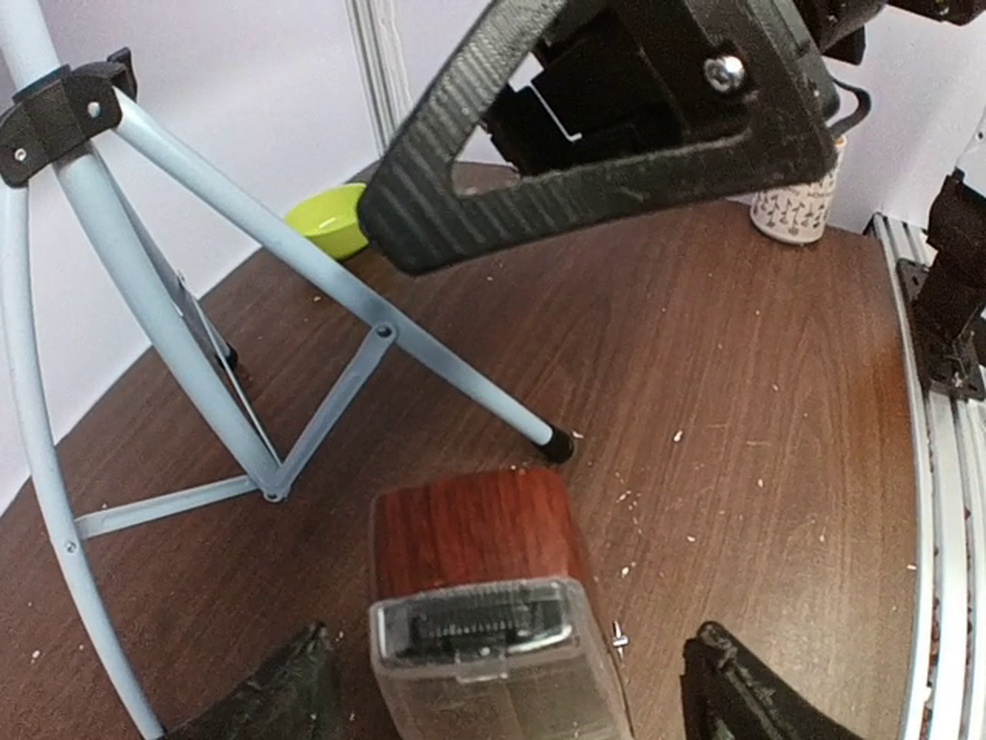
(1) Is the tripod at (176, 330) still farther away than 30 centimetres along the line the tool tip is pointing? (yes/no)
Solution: No
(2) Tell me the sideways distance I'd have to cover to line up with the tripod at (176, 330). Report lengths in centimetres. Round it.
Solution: left 15
